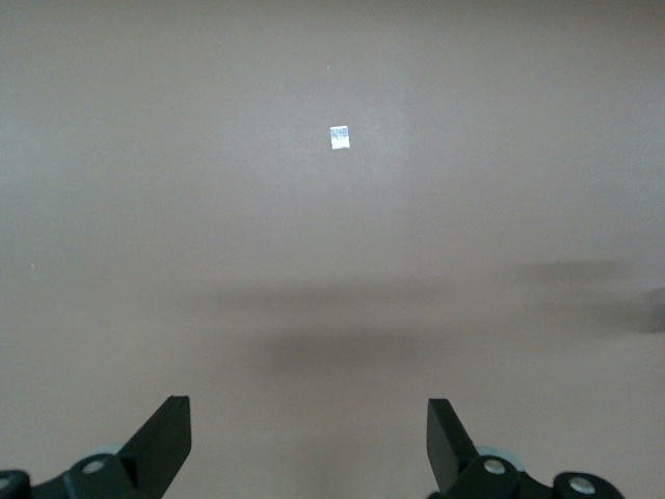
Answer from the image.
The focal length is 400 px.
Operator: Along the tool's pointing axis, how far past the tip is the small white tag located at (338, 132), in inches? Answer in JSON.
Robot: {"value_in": 15.8}
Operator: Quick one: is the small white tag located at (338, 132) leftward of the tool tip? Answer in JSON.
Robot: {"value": false}
